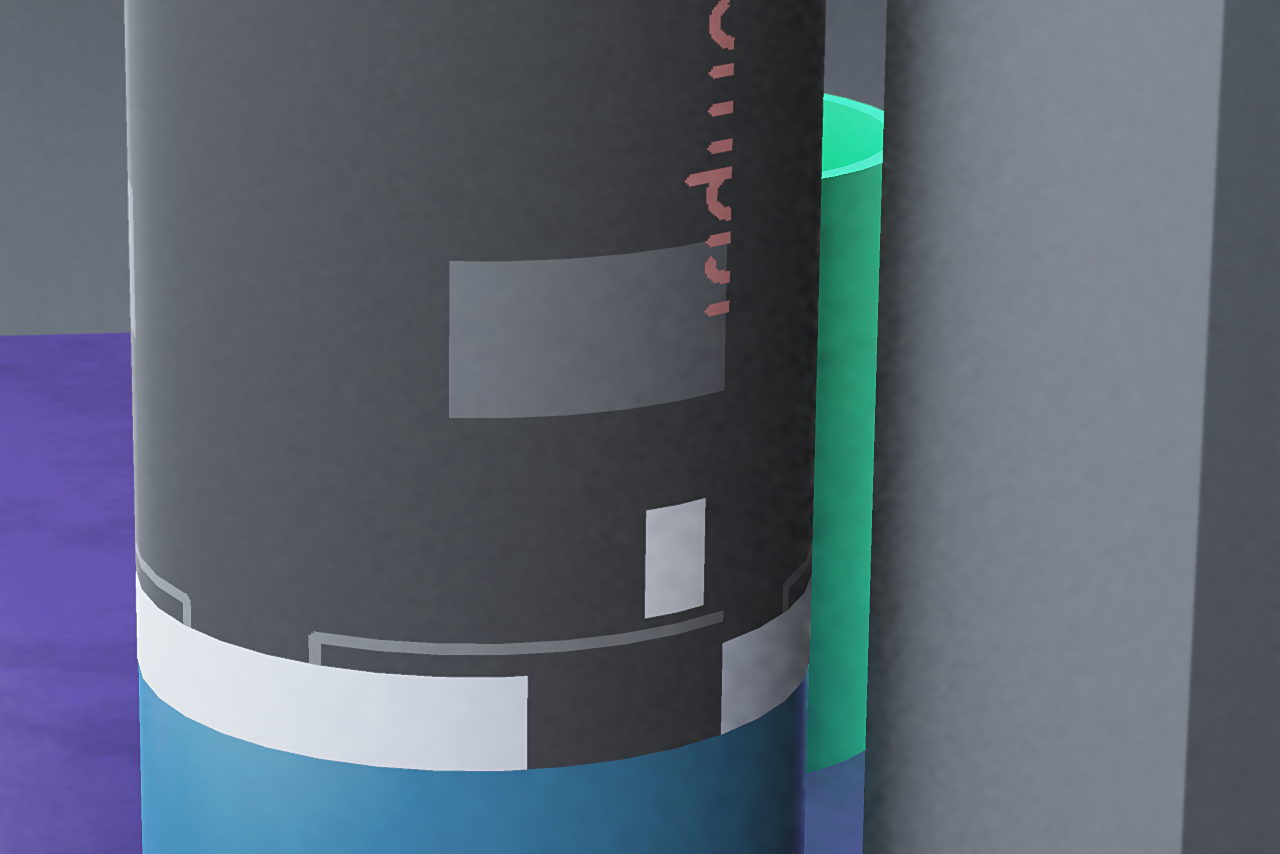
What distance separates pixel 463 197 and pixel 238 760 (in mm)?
81

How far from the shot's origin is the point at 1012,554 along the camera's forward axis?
1.577 ft

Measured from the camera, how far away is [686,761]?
568 mm

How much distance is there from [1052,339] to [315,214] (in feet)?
0.392

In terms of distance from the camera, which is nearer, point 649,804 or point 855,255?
point 649,804

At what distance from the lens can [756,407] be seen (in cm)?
56.3

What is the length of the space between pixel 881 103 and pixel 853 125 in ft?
1.090

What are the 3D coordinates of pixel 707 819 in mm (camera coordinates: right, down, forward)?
(8, 49, 573)

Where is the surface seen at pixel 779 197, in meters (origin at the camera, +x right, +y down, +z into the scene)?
(0.017, -0.028, 0.559)

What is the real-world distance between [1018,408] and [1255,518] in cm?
9.8

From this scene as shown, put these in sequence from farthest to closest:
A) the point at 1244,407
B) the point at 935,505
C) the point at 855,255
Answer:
the point at 855,255
the point at 935,505
the point at 1244,407

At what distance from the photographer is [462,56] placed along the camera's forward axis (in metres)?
0.532

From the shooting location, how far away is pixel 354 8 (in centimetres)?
53.2

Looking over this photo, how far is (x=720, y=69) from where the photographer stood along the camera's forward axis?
545 mm

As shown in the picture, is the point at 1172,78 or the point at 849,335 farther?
the point at 849,335

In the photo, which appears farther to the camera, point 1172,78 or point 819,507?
point 819,507

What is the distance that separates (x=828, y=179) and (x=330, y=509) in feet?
0.397

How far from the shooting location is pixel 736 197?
55.2 cm

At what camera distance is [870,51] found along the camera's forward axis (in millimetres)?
1013

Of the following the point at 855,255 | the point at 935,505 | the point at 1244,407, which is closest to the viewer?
the point at 1244,407

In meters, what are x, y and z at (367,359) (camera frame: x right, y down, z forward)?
(-0.033, -0.008, 0.544)

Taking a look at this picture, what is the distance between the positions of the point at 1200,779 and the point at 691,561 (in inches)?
7.07

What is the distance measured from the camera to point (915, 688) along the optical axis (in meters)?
0.560
